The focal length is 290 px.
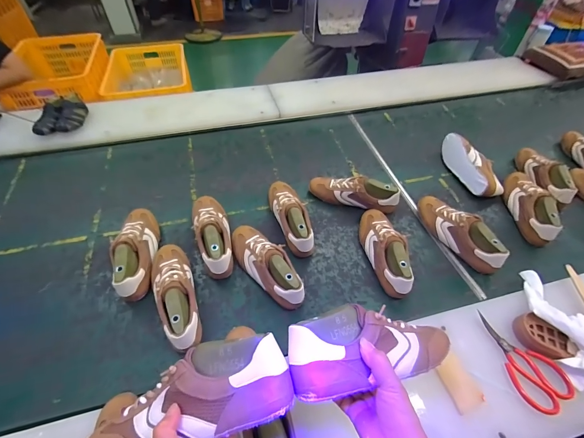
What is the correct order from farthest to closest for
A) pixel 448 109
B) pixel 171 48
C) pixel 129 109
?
pixel 171 48
pixel 448 109
pixel 129 109

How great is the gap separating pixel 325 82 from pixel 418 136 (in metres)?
0.507

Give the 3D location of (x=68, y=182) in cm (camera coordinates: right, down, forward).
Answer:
(-71.0, -11.5, 93.3)

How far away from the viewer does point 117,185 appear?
940mm

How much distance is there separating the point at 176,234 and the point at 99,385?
378 millimetres

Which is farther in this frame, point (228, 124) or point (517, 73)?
point (517, 73)

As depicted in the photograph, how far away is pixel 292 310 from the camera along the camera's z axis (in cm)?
67.6

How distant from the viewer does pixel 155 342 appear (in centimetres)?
62.2

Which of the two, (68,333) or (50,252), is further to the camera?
(50,252)

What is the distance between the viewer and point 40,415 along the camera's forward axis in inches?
21.20

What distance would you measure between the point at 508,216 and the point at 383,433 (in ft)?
2.726

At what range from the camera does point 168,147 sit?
1070 mm

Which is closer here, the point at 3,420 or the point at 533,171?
the point at 3,420

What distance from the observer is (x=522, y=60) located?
1.535 metres

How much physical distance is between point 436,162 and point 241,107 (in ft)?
2.474

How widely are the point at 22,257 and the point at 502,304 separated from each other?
116.0cm

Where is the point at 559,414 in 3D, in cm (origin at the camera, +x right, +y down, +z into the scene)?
(46.1, 33.7, 50.7)

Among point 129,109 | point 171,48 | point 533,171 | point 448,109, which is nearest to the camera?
point 533,171

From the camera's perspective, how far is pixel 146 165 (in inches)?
39.65

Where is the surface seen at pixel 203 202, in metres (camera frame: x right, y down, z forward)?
(-0.246, -0.047, 0.823)

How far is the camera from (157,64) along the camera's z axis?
1.939 m

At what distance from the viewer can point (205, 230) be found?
0.701m

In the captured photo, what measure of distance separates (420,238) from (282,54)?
179.6 cm
